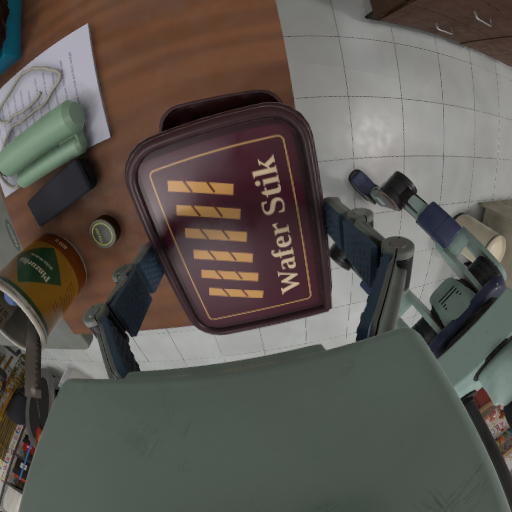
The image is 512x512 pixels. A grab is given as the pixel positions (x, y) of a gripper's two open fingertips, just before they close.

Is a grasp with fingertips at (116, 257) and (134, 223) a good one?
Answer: No

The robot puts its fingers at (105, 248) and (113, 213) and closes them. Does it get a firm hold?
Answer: Yes

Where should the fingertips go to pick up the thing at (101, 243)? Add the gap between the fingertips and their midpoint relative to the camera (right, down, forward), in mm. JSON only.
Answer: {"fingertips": [[93, 213], [121, 246]], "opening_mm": 75, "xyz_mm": [-252, -44, 369]}

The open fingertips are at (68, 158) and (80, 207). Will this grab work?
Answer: No

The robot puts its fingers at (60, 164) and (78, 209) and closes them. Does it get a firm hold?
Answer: No

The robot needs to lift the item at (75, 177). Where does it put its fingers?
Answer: [[52, 175], [74, 208]]

